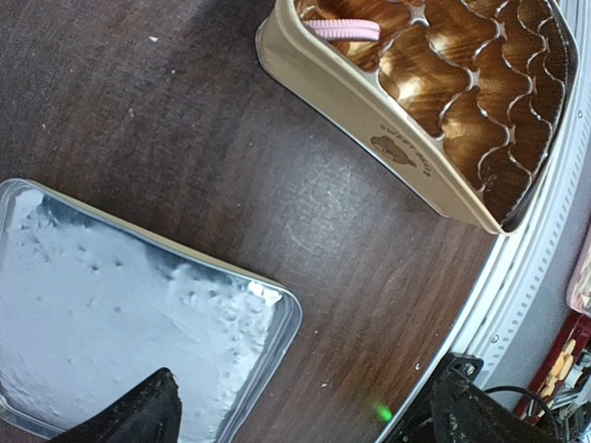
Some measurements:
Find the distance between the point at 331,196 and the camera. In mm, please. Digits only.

176

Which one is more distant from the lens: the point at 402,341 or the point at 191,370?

point at 402,341

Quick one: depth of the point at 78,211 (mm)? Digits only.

128

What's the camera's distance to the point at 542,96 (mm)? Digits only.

158

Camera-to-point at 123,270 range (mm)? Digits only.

144

